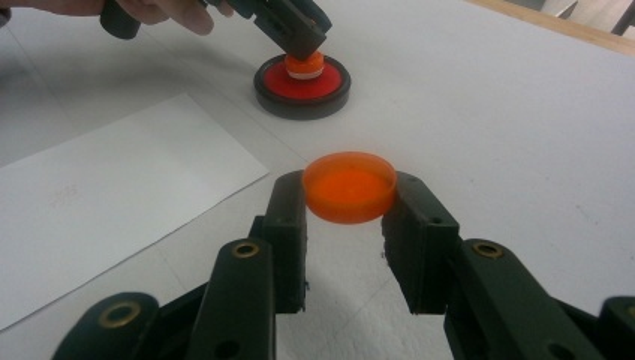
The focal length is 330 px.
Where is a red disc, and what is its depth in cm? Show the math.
Location: (289, 87)
Edges: (264, 81), (340, 81)
Span in the image = 340 - 264 = 76 px
True span ≈ 5.4 cm
Distance = focal length · true span / span in the image = 330 · 5.4 / 76 = 23.4 cm
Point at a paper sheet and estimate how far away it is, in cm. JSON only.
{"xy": [98, 195], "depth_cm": 17.5}
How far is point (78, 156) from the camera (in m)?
0.19
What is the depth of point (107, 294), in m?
0.14
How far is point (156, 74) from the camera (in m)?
0.25
